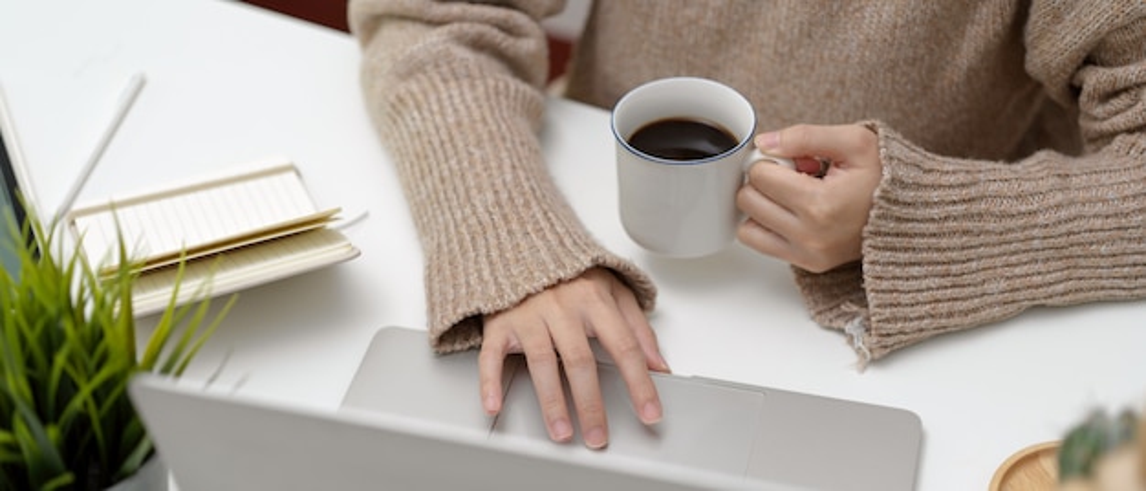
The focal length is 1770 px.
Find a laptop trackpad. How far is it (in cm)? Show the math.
Position in the image: (669, 440)
Endpoints: (502, 409), (755, 431)
Span in the image = √((755 − 502)² + (431 − 409)²) = 254 px
Actual span ≈ 13.6 cm
Depth = focal length × actual span ÷ span in the image = 1770 × 13.6 ÷ 254 = 94.8 cm
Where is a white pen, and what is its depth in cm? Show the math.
Position in the image: (101, 143)
Endpoints: (57, 224), (141, 74)
Span in the image = √((141 − 57)² + (224 − 74)²) = 172 px
Actual span ≈ 11.3 cm
Depth = focal length × actual span ÷ span in the image = 1770 × 11.3 ÷ 172 = 116.3 cm
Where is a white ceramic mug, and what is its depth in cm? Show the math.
Position in the image: (683, 184)
Endpoints: (676, 255), (691, 77)
Span in the image = √((691 − 676)² + (255 − 77)²) = 179 px
Actual span ≈ 10.2 cm
Depth = focal length × actual span ÷ span in the image = 1770 × 10.2 ÷ 179 = 100.9 cm
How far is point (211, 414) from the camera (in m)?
0.782
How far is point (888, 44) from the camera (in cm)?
116.1
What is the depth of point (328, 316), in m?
1.021
